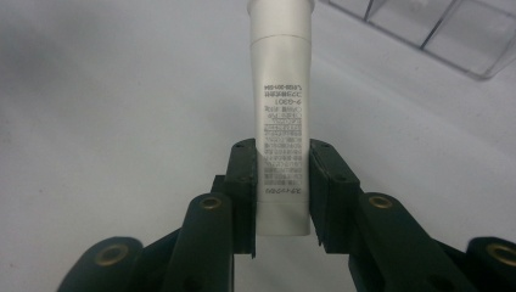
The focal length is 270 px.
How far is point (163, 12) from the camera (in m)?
0.208
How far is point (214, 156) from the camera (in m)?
0.161
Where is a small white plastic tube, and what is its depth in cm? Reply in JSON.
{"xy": [280, 16], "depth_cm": 8.0}
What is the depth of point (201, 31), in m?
0.197
